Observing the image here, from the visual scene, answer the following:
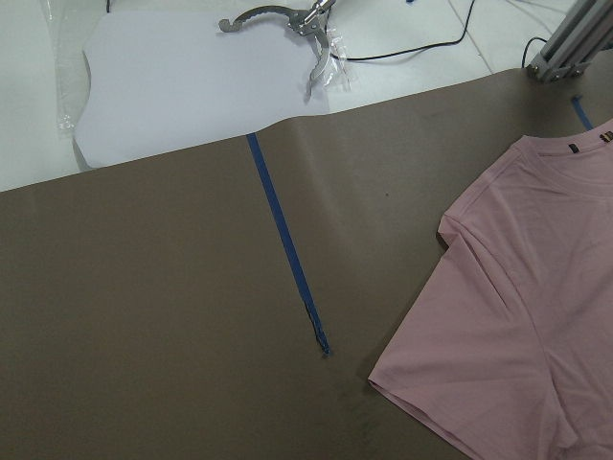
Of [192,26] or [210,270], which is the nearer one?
[210,270]

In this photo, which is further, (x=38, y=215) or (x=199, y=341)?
(x=38, y=215)

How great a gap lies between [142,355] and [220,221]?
14.5cm

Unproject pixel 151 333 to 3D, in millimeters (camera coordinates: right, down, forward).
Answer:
(-142, 93, 407)

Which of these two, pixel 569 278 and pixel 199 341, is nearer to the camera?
pixel 199 341

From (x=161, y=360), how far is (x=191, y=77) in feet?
1.359

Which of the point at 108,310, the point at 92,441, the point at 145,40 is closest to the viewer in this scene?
the point at 92,441

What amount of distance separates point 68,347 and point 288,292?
203 mm

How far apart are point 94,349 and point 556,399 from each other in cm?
42.6

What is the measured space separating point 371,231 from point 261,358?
0.169 m

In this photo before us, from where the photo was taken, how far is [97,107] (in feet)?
1.974

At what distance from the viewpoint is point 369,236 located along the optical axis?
46.3 centimetres

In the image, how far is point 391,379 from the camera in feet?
1.345

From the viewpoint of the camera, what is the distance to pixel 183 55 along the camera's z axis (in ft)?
2.134

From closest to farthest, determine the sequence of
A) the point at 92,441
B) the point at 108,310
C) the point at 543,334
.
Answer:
the point at 92,441, the point at 108,310, the point at 543,334

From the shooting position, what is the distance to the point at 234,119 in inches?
24.28

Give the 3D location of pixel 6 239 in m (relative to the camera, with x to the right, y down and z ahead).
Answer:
(-0.290, 0.006, 0.428)

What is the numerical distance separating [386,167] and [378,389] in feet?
0.769

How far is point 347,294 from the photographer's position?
1.436ft

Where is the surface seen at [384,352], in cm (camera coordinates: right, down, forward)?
(7.3, 11.2, 41.9)

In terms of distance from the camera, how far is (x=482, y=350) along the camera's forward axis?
0.428 m

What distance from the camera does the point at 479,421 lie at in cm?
40.3

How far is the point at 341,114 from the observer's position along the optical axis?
0.515 metres
